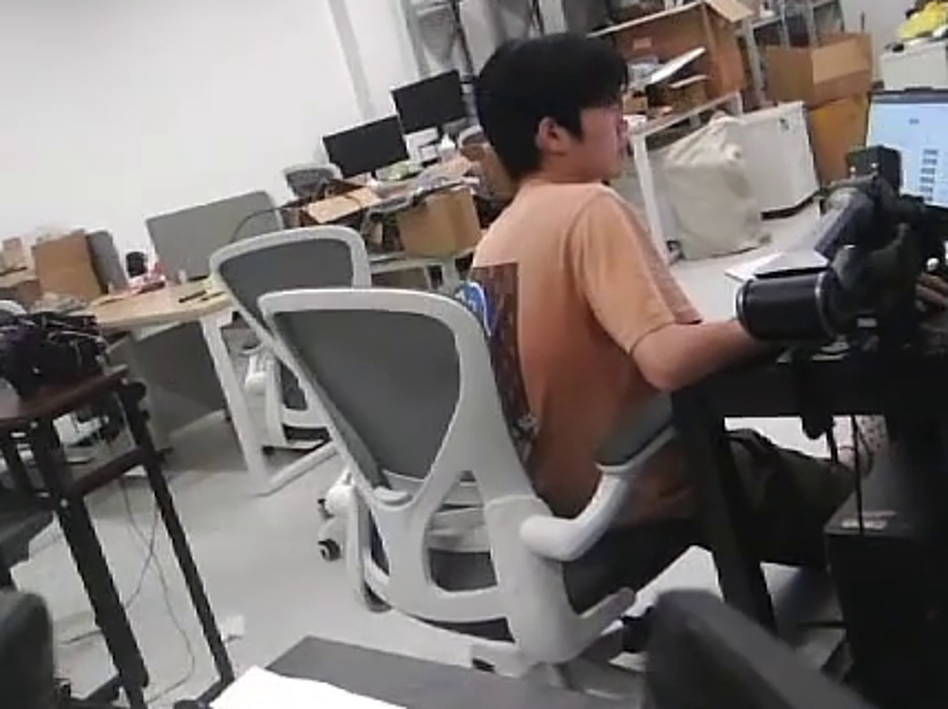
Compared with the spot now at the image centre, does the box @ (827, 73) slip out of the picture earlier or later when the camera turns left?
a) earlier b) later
a)
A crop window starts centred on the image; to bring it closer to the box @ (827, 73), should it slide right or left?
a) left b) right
b)
